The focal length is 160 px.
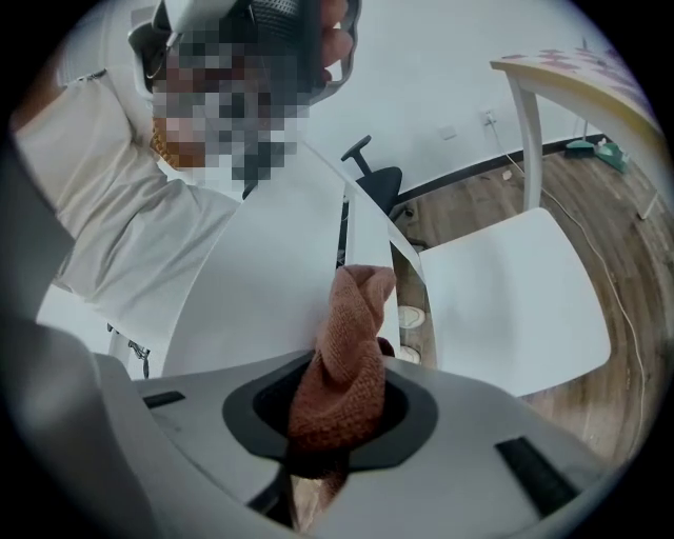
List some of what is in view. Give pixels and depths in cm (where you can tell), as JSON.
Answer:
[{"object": "seat", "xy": [507, 295]}, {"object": "cloth", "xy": [344, 346], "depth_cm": 8.3}]

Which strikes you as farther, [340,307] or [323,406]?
[340,307]

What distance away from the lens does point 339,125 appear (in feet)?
2.600

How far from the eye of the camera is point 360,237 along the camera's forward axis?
0.226 metres

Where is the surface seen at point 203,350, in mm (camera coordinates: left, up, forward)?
(71, -43, 64)

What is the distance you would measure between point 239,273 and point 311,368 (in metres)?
0.073

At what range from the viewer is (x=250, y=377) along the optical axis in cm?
6.2

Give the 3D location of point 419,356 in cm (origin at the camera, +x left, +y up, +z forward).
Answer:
(-39.3, -42.2, 65.7)

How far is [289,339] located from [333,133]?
1.173 metres

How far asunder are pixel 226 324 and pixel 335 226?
0.147 m

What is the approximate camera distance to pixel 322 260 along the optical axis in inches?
5.93

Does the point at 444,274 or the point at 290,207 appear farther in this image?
the point at 444,274

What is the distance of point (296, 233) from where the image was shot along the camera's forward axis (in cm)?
13.8

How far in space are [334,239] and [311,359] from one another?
0.406ft

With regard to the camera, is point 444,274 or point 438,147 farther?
point 438,147

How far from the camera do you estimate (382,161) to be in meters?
0.947

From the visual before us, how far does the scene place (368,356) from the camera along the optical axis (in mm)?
78

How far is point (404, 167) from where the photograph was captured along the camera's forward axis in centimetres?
95.0
